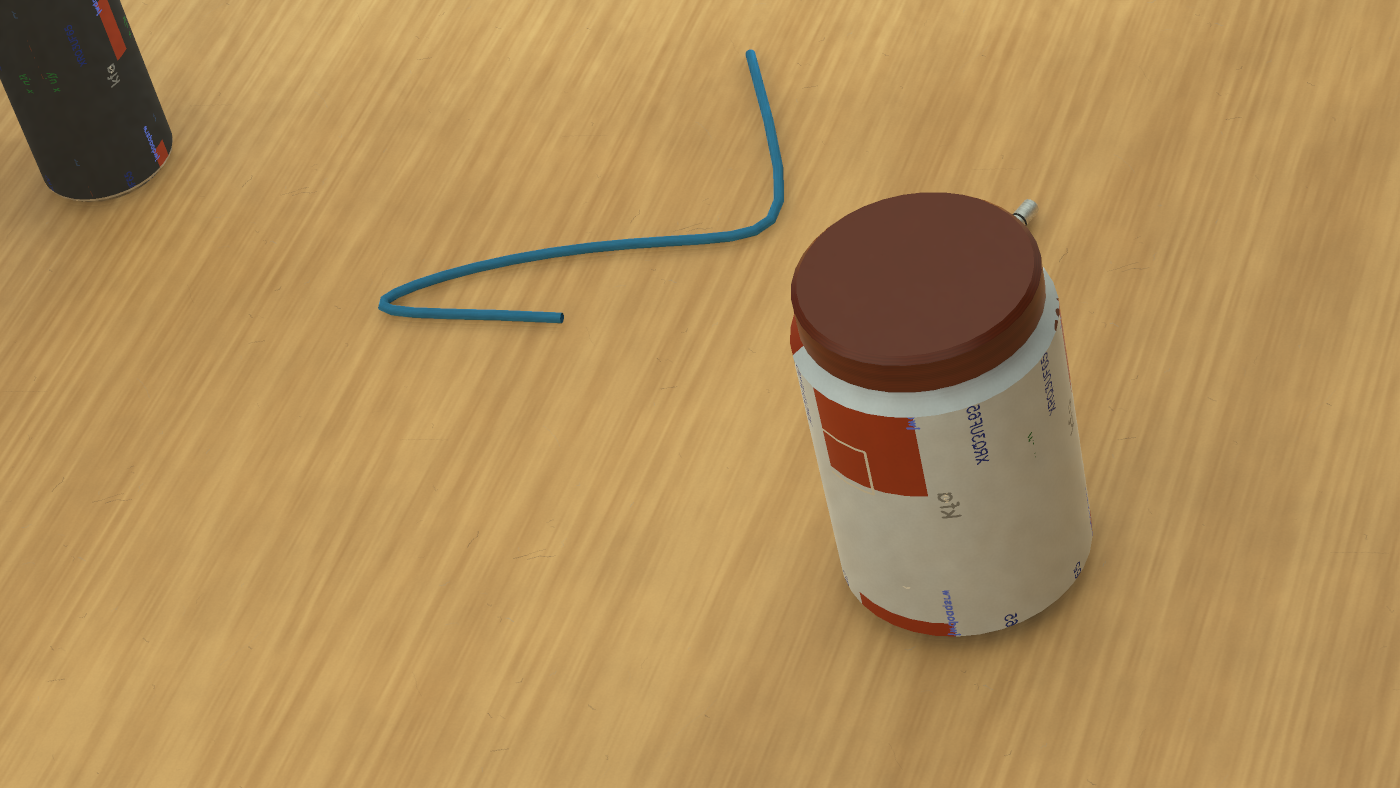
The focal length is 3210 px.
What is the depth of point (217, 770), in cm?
102.7
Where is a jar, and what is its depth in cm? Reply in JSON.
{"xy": [941, 413], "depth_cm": 93.3}
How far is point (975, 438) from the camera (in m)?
0.943
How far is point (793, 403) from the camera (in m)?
1.098
